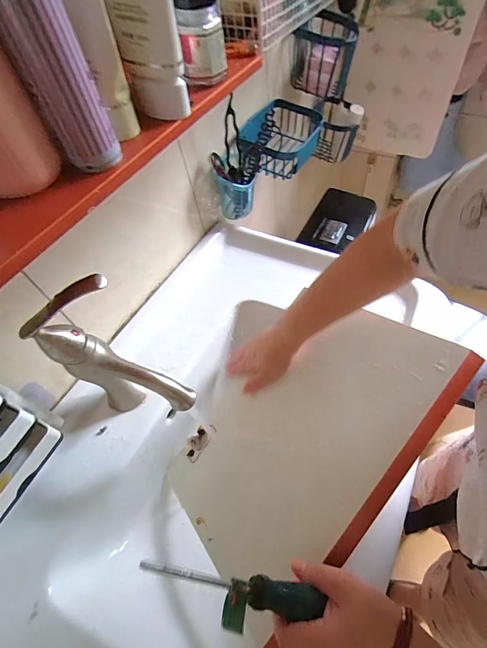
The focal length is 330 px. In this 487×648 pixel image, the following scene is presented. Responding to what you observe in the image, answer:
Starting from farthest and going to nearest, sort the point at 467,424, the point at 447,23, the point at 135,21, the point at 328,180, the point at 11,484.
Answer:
the point at 328,180
the point at 447,23
the point at 467,424
the point at 11,484
the point at 135,21

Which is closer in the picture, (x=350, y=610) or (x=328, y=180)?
(x=350, y=610)

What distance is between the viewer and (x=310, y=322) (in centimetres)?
41.6

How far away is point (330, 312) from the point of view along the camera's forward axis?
399mm

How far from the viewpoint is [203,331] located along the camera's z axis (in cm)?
56.7

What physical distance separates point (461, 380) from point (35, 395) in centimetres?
51.5

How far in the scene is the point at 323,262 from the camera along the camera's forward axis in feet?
1.990

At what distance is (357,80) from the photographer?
0.986 meters

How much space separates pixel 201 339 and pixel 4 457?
0.962 feet

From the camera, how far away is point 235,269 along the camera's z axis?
639 mm

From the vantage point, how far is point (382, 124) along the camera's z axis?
40.54 inches

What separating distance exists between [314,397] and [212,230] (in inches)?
15.85

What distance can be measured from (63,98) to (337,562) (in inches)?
17.78

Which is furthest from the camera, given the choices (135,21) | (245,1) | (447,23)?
(447,23)

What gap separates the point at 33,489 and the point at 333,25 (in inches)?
39.29

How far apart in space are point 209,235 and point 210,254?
0.146 ft

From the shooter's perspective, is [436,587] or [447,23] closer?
[436,587]

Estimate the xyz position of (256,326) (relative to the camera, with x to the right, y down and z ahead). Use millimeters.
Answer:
(26, 8, 572)

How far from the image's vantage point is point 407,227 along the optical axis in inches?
11.41

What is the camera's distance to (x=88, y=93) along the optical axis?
11.19 inches

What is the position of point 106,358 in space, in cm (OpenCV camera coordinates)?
(-15.3, 4.2, 39.5)

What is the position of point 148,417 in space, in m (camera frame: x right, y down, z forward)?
(-0.135, 0.139, 0.488)

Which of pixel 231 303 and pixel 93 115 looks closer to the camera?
pixel 93 115
